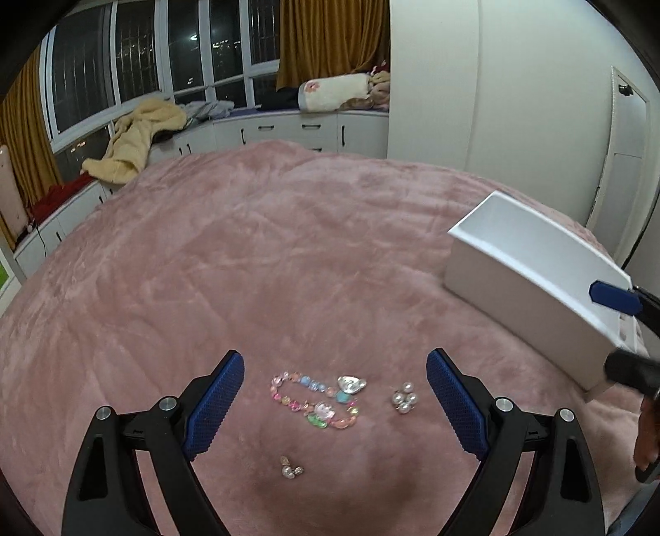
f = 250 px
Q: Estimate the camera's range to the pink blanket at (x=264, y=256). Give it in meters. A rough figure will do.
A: Approximately 0.36 m.
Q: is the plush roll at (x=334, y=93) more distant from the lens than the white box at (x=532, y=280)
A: yep
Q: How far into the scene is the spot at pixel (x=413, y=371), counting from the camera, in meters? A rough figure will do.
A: Around 0.24 m.
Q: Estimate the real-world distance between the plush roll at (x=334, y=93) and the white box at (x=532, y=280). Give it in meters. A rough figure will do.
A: Roughly 1.50 m.
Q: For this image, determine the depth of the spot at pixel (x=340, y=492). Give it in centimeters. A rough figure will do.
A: Close to 16 cm.
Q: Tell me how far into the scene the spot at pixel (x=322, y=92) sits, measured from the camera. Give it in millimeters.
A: The depth is 1194 mm.
